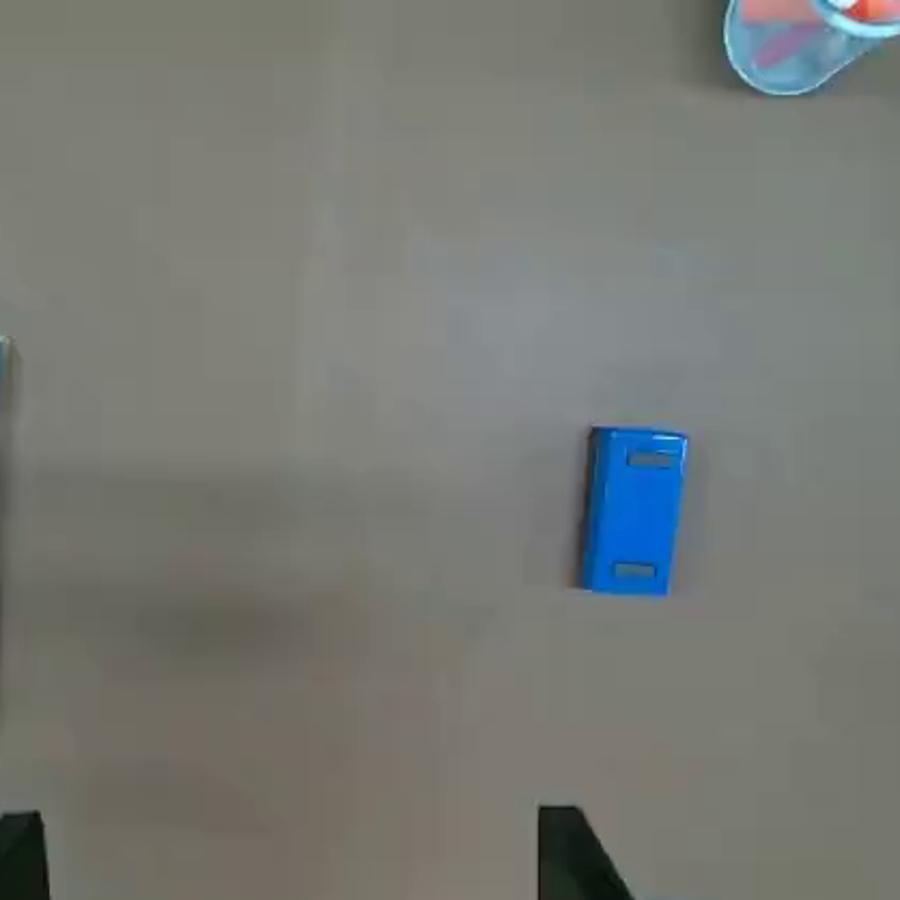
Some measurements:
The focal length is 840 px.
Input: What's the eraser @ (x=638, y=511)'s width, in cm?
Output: 5.9 centimeters
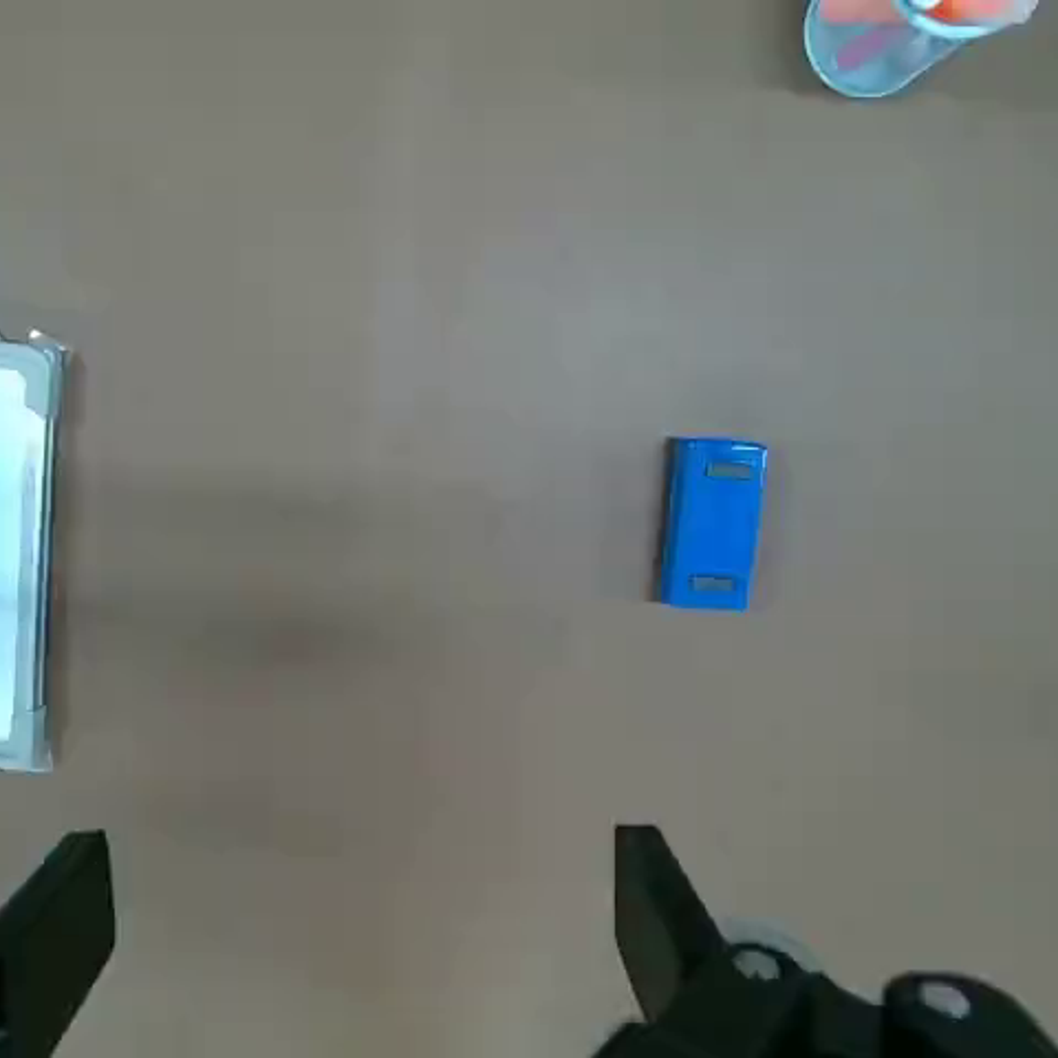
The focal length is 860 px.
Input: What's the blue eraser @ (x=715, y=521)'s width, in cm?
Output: 6.1 centimeters
